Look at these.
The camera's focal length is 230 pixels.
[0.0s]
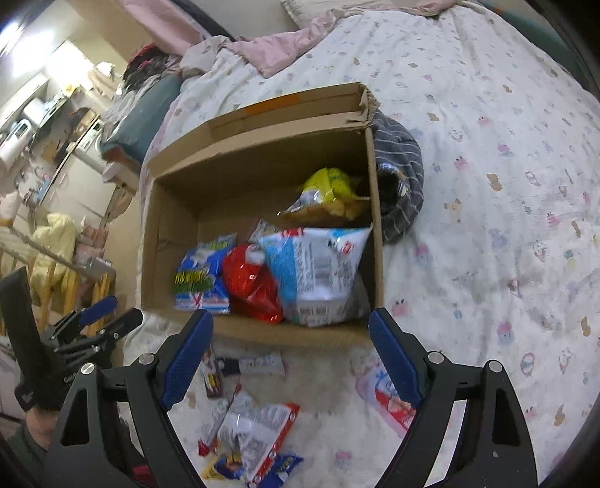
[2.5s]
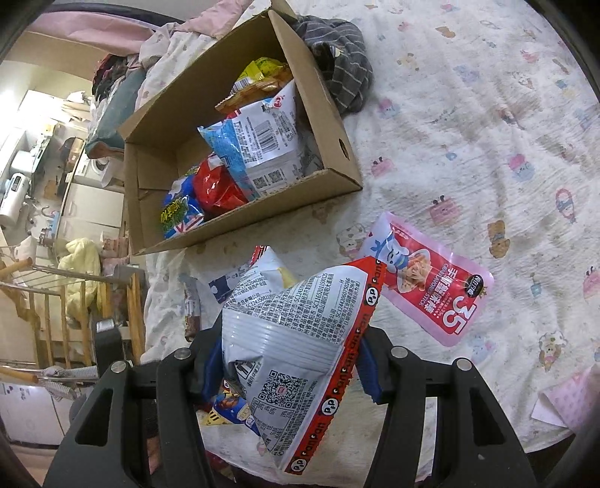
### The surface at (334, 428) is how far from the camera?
14.5 cm

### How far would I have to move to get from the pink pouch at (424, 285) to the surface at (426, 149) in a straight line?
11.3 cm

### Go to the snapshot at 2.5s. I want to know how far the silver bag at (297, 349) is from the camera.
8.0 cm

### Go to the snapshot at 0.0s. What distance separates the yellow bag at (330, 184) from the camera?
21.1 cm

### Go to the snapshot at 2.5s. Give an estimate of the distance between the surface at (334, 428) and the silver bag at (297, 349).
13.1 cm

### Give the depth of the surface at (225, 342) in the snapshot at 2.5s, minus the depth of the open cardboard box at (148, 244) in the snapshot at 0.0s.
-17.6 cm

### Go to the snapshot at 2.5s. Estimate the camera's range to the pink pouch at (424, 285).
14.4 cm

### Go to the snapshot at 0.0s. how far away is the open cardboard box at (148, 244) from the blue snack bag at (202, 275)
8.7 cm

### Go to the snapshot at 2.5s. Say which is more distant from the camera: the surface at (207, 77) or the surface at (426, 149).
the surface at (207, 77)

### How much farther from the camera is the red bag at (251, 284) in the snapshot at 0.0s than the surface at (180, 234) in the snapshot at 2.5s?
4.4 cm

